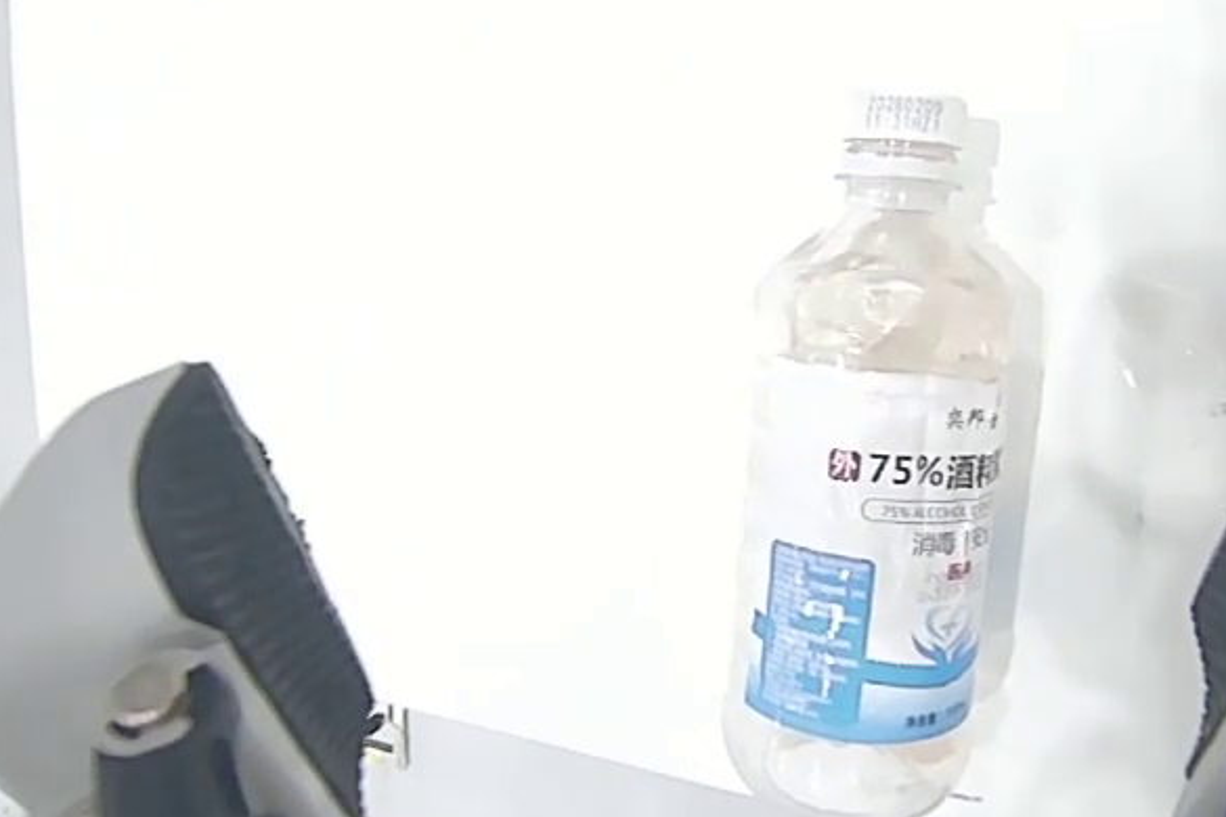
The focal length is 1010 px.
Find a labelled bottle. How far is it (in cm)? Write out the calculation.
Position in the image: (883, 329)
Edge pixels: (750, 447), (1000, 467)
Size in pixels = √((1000 - 750)² + (467 - 447)²) = 251 px
Real size ≈ 5.9 cm
Distance from the camera = focal length × real size / size in pixels = 1010 × 5.9 / 251 = 23.7 cm
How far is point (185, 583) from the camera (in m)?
0.09
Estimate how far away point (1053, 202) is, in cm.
26.7
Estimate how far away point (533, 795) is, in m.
1.08
